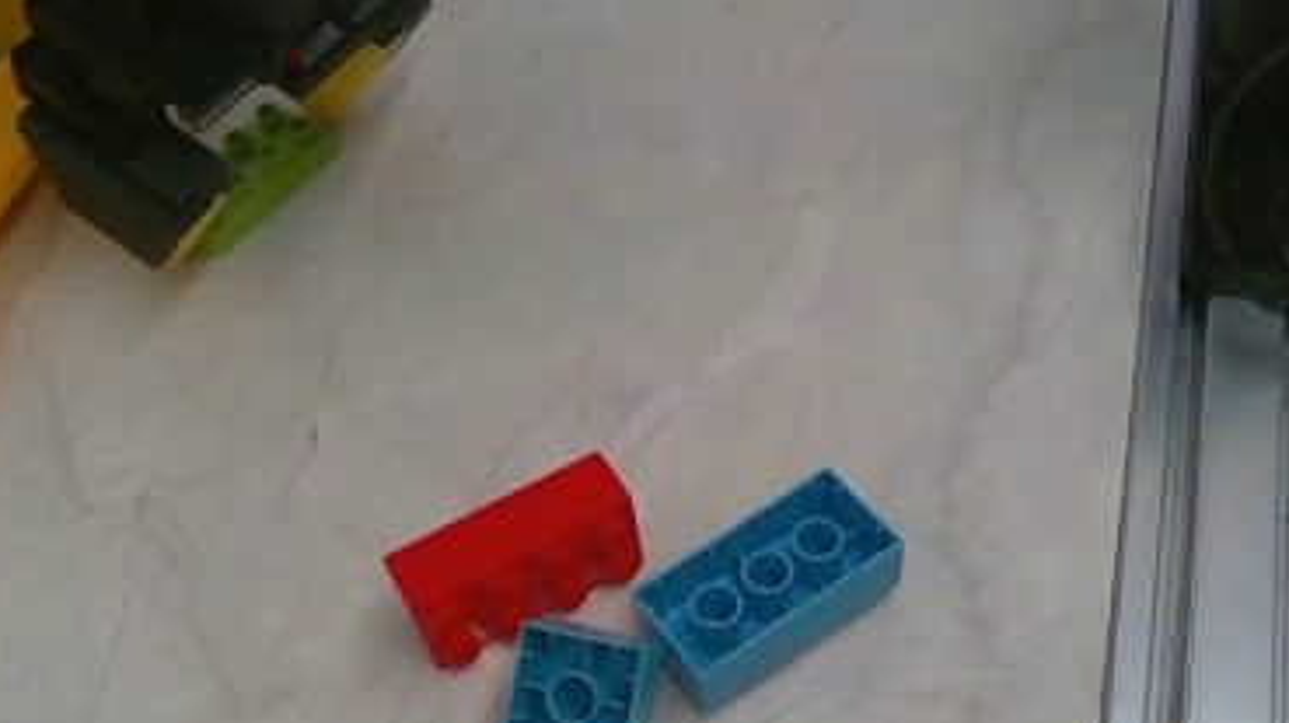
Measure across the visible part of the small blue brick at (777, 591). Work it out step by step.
Physical size ≈ 3.6 cm
Edge pixels: (736, 528), (812, 645)
Size in pixels = √((812 - 736)² + (645 - 528)²) = 140 px
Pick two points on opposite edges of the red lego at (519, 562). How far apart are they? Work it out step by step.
Physical size ≈ 6.2 cm
Edge pixels: (415, 617), (631, 504)
Size in pixels = √((631 - 415)² + (617 - 504)²) = 244 px
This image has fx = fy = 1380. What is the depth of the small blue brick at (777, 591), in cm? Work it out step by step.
Distance = focal length × physical size / size in pixels = 1380 × 3.6 / 140 = 35.5 cm
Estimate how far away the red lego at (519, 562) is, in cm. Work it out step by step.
Distance = focal length × physical size / size in pixels = 1380 × 6.2 / 244 = 35.1 cm
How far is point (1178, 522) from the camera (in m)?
0.37
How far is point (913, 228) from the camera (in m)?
0.44
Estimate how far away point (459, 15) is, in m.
0.53
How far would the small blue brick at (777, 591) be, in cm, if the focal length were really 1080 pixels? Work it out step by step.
Distance = focal length × physical size / size in pixels = 1080 × 3.6 / 140 = 27.8 cm
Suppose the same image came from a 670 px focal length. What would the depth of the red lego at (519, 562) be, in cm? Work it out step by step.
Distance = focal length × physical size / size in pixels = 670 × 6.2 / 244 = 17.0 cm
